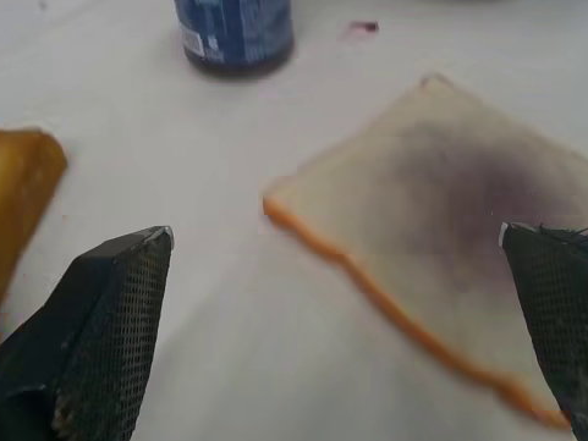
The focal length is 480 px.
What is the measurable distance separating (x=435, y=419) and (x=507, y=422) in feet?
0.067

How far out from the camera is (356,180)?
7.14 inches

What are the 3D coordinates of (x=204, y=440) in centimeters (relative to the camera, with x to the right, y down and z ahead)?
(-2.5, 6.2, 13.9)

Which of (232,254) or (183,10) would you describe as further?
(183,10)

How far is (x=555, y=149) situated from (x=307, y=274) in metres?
0.112

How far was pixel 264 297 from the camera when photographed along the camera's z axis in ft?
0.547

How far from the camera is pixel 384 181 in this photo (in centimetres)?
18.0

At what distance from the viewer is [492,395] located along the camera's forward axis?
14.4 centimetres

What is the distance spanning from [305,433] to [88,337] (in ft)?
0.304

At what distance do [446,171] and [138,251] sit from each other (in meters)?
0.132

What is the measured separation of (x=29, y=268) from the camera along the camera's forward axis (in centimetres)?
17.7

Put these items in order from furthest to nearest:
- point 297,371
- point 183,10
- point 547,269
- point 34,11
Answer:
point 34,11
point 183,10
point 297,371
point 547,269

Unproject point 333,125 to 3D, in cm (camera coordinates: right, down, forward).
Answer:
(1.8, -4.4, 21.9)

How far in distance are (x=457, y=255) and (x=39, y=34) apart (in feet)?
0.858

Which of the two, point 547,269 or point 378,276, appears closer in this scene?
point 547,269

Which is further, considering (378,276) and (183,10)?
(183,10)

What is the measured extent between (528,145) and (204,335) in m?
0.144

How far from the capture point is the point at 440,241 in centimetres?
16.4

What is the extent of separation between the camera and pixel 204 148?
0.212 m

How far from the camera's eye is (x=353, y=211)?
0.172 metres

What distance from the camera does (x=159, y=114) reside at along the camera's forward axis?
0.745ft

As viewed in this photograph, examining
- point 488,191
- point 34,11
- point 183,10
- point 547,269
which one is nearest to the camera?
point 547,269

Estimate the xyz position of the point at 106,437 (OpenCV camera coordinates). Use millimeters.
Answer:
(-27, 31, 70)
